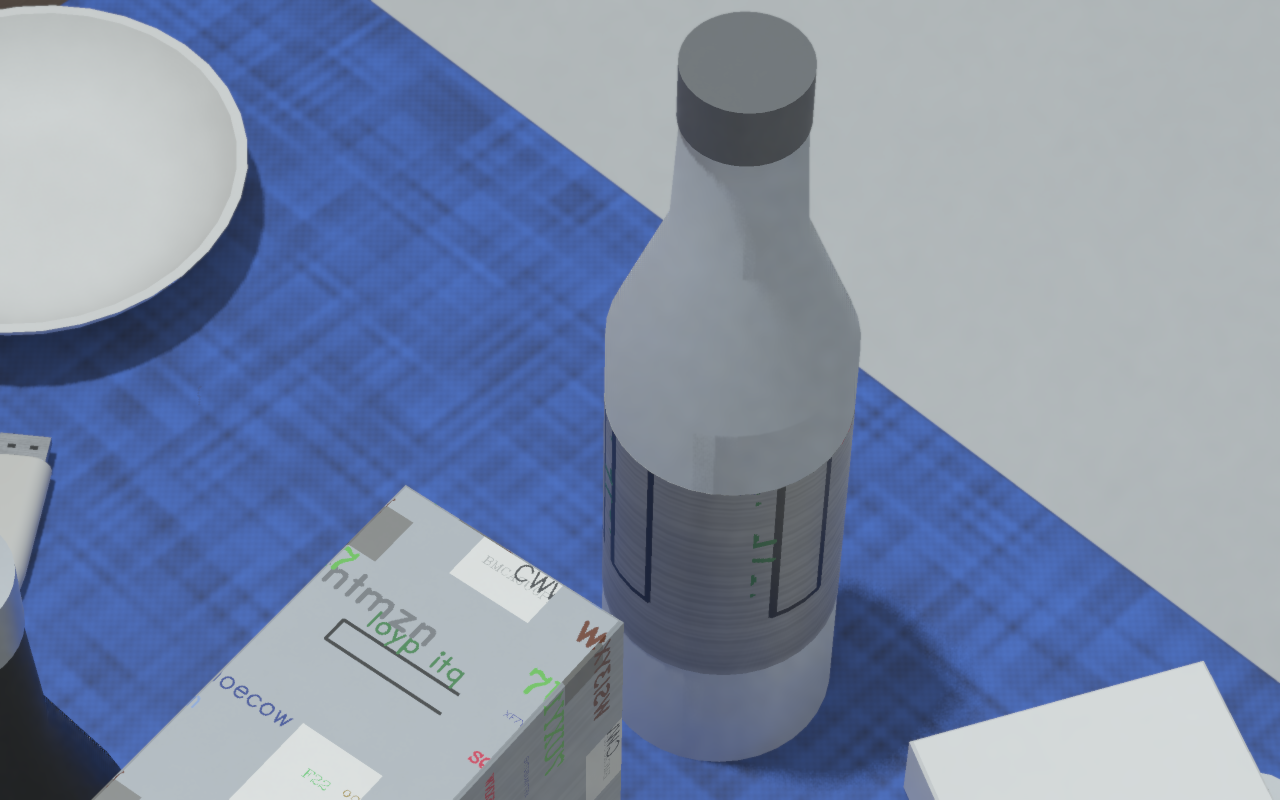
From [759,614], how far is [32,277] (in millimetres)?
260

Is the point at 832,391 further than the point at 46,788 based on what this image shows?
Yes

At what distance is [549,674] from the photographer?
75.0 centimetres

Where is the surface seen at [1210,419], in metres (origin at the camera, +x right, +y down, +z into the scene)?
(0.319, 0.011, 2.149)

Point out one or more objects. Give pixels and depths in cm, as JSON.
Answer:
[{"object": "bottle", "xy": [730, 414], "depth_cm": 87.8}]

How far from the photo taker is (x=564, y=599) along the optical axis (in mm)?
761

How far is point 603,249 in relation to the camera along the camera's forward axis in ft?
3.59

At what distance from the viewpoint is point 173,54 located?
1.11 m

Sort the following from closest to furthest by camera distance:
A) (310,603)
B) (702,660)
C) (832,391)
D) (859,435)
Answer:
1. (310,603)
2. (832,391)
3. (702,660)
4. (859,435)

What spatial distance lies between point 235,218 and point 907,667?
241 mm

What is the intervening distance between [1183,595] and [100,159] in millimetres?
1080

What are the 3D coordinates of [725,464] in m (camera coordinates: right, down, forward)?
(0.020, 0.015, 0.889)

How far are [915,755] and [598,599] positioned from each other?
0.341ft

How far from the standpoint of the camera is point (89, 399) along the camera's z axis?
1059mm

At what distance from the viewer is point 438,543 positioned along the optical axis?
76.9cm

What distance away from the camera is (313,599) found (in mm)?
760

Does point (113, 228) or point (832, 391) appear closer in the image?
point (832, 391)

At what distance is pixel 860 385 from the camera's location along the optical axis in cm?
106.6
